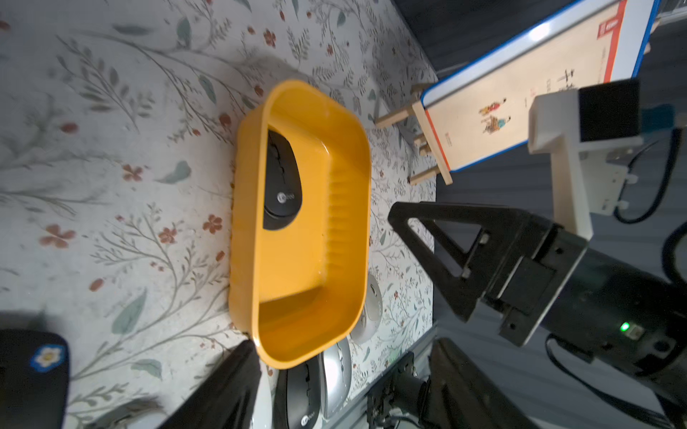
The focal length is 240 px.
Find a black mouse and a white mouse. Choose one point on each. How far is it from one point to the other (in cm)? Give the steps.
Black mouse: pixel (282, 177), depth: about 24.2 cm
White mouse: pixel (363, 331), depth: about 37.4 cm
Gap in the image plane: about 22.5 cm
Depth gap = 37.4 - 24.2 = 13.2 cm
Straight-line distance = sqrt(gap in the image plane^2 + depth gap^2) = sqrt(22.5^2 + 13.2^2) = 26.1 cm
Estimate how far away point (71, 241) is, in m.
0.152
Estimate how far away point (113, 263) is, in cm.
16.8
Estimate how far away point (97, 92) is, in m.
0.160
